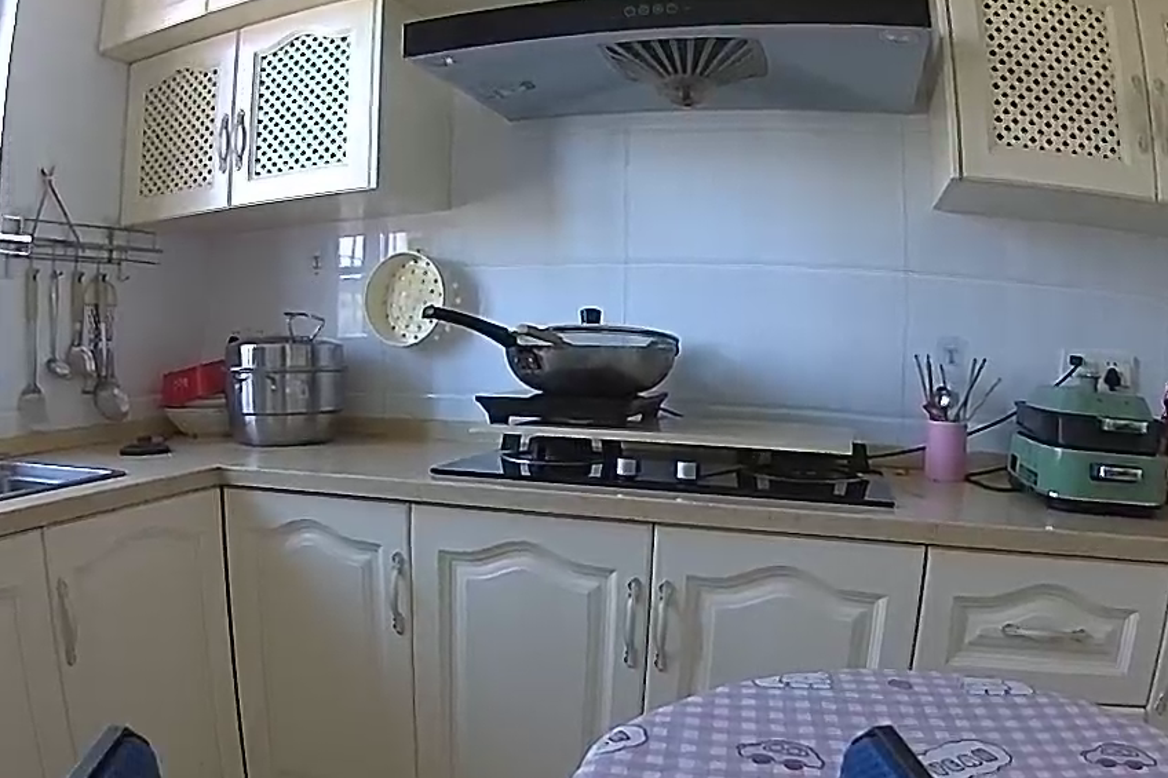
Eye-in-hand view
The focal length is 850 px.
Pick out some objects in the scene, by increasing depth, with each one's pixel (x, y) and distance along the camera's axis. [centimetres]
- green electric cooker: [1080, 442]; 109.3 cm
- black gas stove: [635, 460]; 137.2 cm
- black frying pan: [590, 357]; 146.9 cm
- white colander: [397, 292]; 196.6 cm

